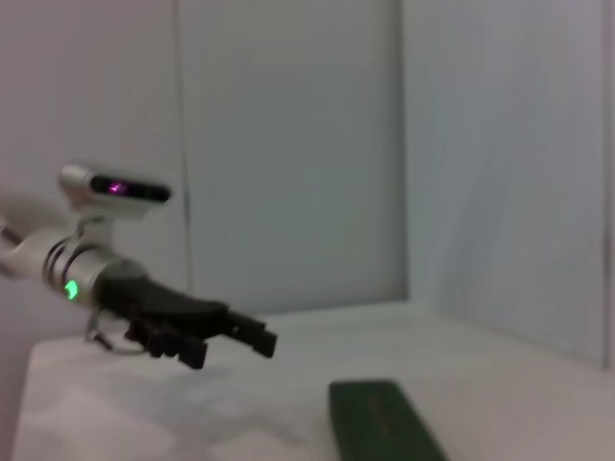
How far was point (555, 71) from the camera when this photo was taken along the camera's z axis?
68.2 cm

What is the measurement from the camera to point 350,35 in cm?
89.1

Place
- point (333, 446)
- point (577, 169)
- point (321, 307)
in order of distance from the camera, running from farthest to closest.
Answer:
point (321, 307), point (577, 169), point (333, 446)

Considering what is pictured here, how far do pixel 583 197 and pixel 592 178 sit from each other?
0.025 m

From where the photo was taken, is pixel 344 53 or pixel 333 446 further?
pixel 344 53

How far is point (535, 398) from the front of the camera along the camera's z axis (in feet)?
1.897

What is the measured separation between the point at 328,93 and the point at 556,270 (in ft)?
1.356

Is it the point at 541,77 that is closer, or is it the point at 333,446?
the point at 333,446

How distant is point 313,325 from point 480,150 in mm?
329

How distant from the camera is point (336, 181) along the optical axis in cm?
89.9

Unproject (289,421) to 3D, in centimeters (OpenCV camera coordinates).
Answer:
(-2.1, 16.3, 50.2)

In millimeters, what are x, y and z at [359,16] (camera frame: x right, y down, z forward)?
(70, -329, 894)

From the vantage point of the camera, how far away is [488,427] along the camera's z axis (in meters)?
0.509

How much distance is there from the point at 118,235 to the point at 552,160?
21.87 inches

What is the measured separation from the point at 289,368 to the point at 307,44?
1.595ft

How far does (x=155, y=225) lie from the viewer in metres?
0.796

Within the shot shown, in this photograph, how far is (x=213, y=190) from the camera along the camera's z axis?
0.824m

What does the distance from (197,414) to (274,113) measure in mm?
477

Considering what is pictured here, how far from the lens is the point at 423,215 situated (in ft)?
2.966

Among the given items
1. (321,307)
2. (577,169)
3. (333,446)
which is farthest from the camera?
(321,307)

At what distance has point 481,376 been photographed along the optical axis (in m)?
0.635

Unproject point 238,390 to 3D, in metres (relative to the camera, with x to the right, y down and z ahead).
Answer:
(-0.073, 0.154, 0.568)
